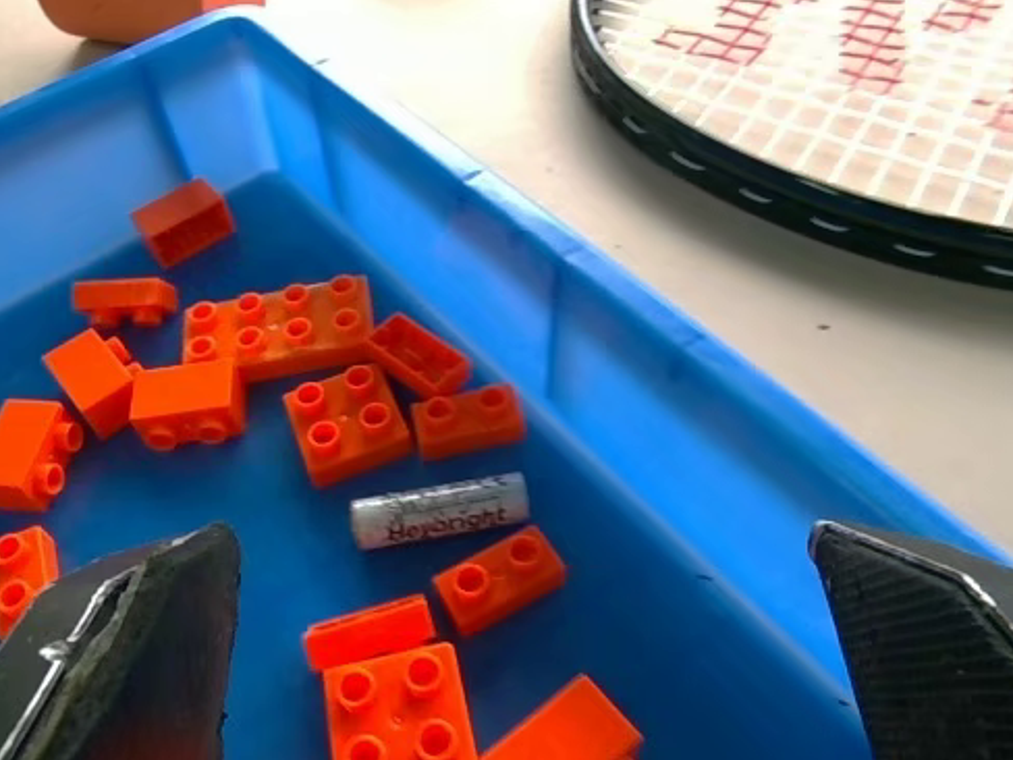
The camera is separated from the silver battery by 20 centimetres.
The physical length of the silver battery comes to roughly 4 centimetres.
